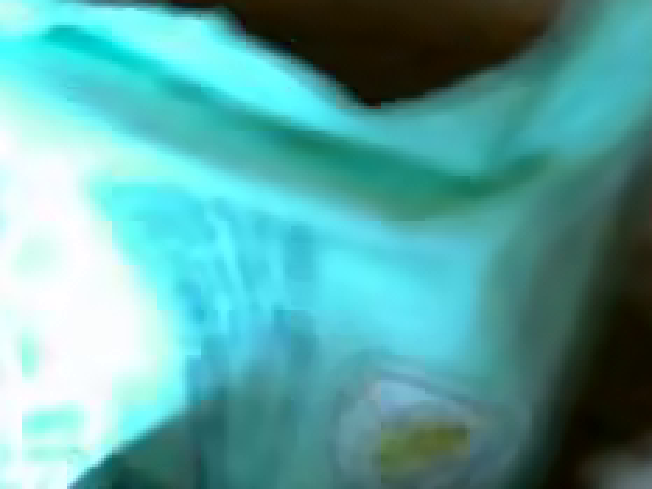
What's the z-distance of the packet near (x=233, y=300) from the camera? About 0.079 metres.
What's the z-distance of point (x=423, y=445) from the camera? About 0.079 metres.
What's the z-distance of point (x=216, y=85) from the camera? About 0.079 metres.
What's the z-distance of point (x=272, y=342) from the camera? About 0.079 metres.
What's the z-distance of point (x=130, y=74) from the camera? About 0.081 metres.
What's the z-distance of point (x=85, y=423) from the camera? About 0.091 metres.
